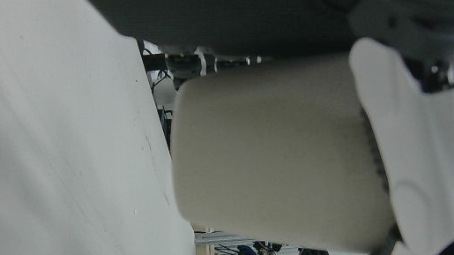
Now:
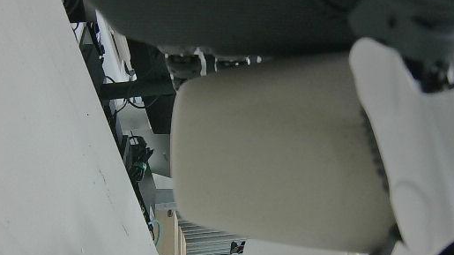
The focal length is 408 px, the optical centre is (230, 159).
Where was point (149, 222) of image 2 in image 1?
hidden
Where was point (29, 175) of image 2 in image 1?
[94, 132]
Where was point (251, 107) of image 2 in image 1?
moved
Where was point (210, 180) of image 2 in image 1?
moved
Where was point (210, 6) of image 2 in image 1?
on the gripper
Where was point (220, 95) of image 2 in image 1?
moved
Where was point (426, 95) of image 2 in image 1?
on the gripper
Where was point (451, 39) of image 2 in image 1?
on the gripper
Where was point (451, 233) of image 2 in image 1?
on the gripper
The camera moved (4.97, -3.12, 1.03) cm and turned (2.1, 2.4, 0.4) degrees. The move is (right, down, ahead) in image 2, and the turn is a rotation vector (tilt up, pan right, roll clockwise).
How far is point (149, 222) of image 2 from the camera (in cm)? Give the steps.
Same point in image 1: hidden, so can't triangulate
Estimated depth ≈ 129.3 cm
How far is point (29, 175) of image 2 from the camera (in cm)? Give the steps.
Same point in image 1: (94, 132)
Lens distortion: small
With the camera's turn undone = (94, 132) rotated by (-2.1, -2.4, -0.4) degrees = (75, 148)
Parallax in x = 75 - 29 = 46 px
Pixels from centre = 75 - 230 = -155 px
Depth = (focal length * move right - pixels from centre * move ahead) / parallax = (408 * 4.97 - (-155) * 1.03) / 46 = (2027.76 - (-159.65)) / 46 = 2187.41 / 46 = 47.6 cm
